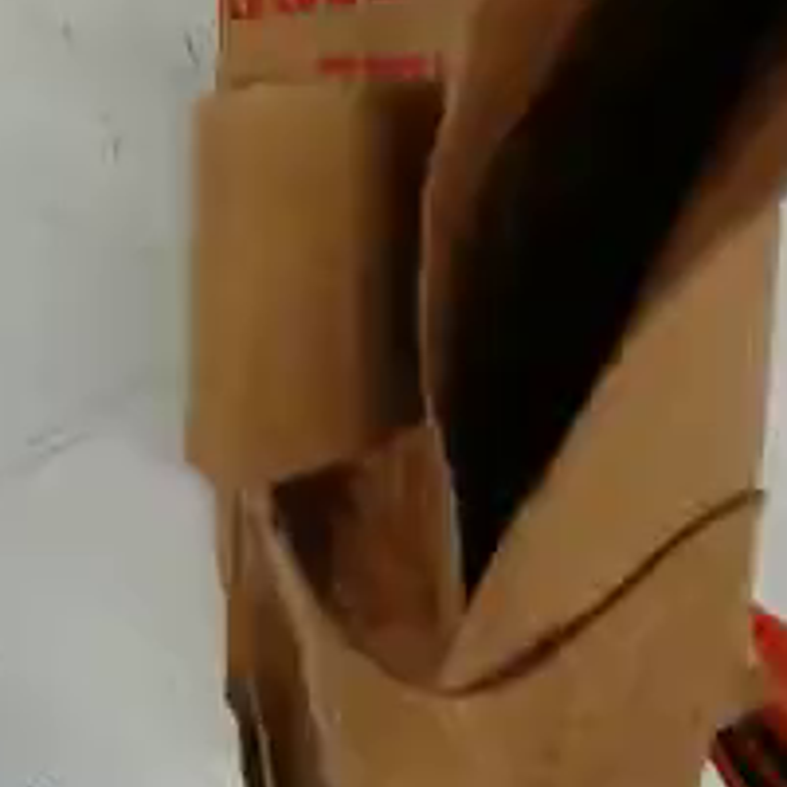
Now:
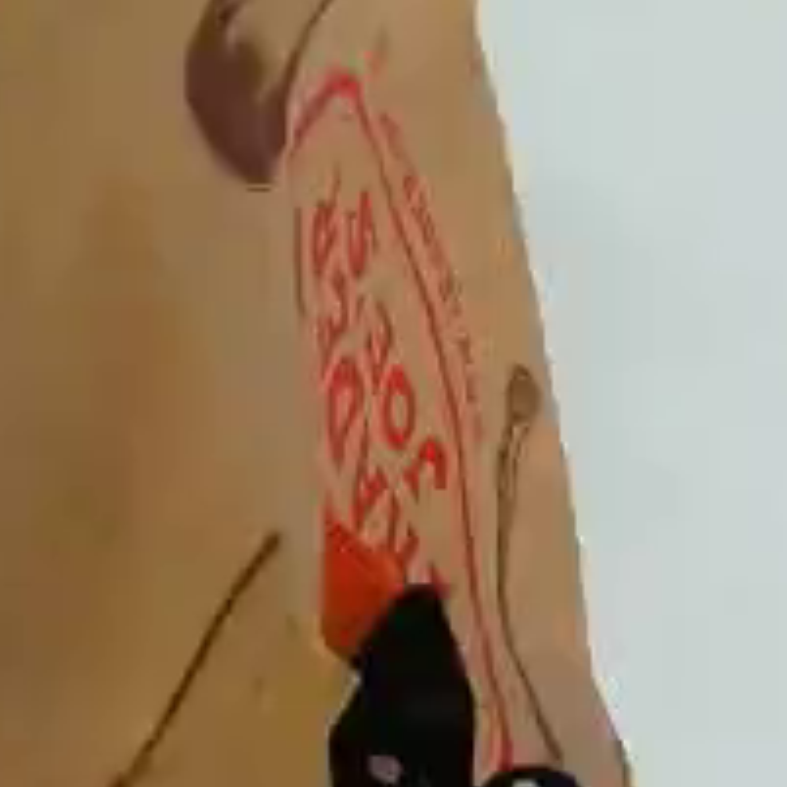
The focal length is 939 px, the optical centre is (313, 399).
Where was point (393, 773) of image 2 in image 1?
on the gripper
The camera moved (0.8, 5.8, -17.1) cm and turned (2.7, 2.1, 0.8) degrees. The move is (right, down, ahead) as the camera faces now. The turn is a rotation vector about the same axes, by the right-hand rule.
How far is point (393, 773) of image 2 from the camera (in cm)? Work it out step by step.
Same point in image 1: it moves with the camera, so can't triangulate
Estimated depth ≈ 13.0 cm
